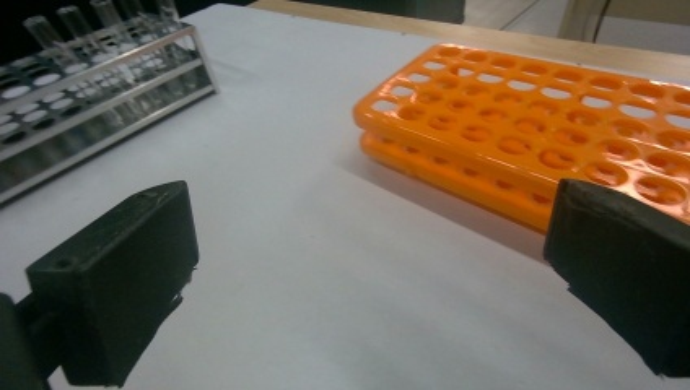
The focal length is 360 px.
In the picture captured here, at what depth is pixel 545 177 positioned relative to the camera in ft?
0.59

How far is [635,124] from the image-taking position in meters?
0.20

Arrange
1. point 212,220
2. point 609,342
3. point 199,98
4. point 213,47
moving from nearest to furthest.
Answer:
point 609,342, point 212,220, point 199,98, point 213,47

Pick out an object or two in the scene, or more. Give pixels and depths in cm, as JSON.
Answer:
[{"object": "metal rack", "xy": [90, 98], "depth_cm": 32.0}, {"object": "orange rack", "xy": [537, 122], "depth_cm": 21.1}]

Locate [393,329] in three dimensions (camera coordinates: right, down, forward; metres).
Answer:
(0.025, 0.069, 0.181)

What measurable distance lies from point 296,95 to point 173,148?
0.13 meters

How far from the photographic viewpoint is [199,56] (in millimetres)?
363

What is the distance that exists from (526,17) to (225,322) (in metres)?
2.58

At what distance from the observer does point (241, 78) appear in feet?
1.36

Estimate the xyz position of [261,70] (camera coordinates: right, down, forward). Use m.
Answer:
(-0.099, -0.149, 0.422)

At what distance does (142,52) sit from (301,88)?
0.15 m

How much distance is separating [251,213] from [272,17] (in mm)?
428

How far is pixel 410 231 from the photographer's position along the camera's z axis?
22.4 centimetres

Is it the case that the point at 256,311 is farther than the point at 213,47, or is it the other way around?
the point at 213,47

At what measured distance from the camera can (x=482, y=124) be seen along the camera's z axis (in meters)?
0.21

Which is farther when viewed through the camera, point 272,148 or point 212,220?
point 272,148

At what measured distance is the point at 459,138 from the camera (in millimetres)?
209

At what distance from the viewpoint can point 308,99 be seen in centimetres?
35.9
